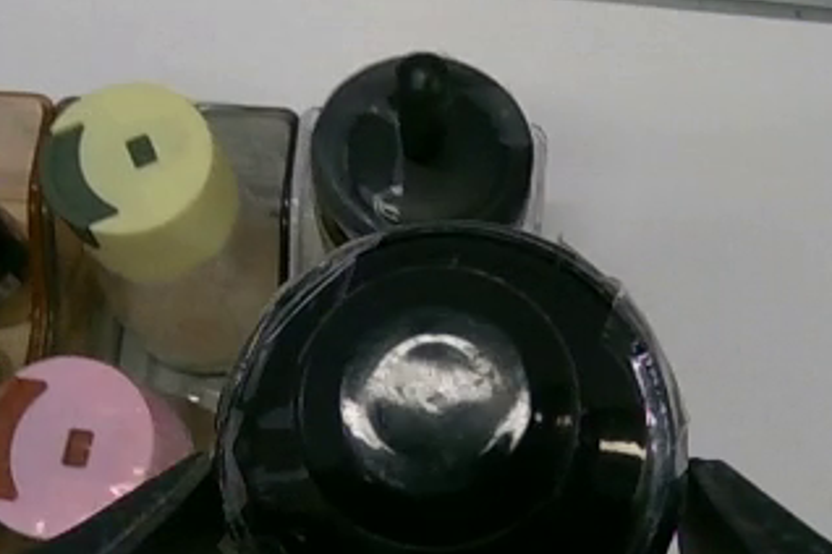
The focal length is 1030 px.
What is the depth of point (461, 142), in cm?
27.9
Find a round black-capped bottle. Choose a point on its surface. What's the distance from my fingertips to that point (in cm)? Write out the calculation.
Where the fingertips would meet: at (460, 478), depth ≈ 14.9 cm
Round black-capped bottle: at (448, 448), depth ≈ 12.3 cm
Ahead = object depth − fingertip depth = 12.3 − 14.9 = -2.6 cm
Right of the fingertips ≈ 0.0 cm
Down from the fingertips ≈ -0.7 cm
Total distance = √(ahead² + right² + down²) = √((-2.6)² + 0.0² + (-0.7)²) = 2.7 cm
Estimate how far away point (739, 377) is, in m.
0.38
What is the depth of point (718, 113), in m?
0.41
